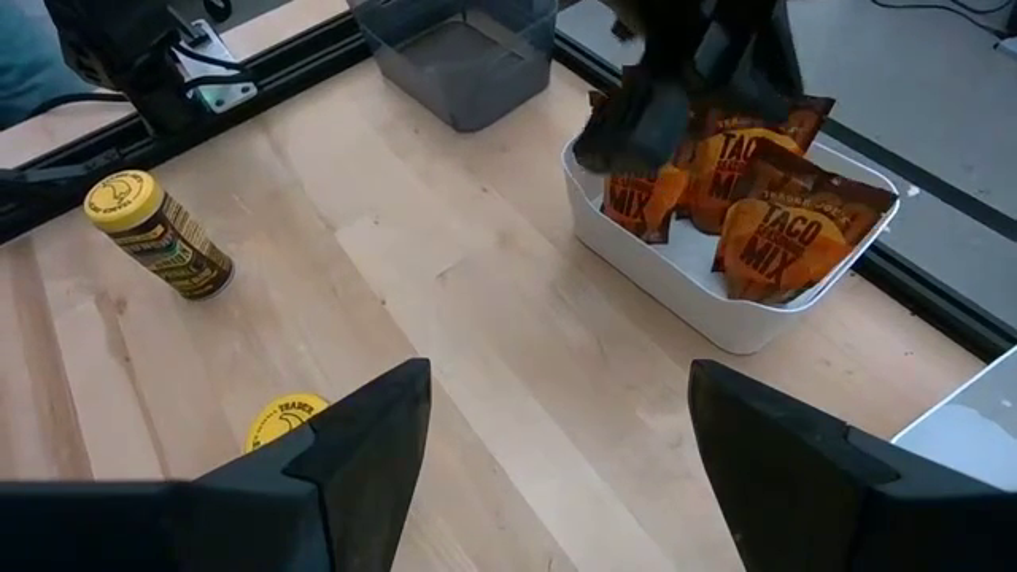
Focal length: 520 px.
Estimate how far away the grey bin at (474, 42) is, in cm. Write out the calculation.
Actual size ~ 18.3 cm
Opposite edges: (378, 65), (549, 65)
Apparent size = 549 - 378 = 171 px
Depth = focal length * actual size / apparent size = 520 * 18.3 / 171 = 55.6 cm
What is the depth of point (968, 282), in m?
1.264
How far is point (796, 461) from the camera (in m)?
0.071
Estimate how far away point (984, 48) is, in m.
1.702
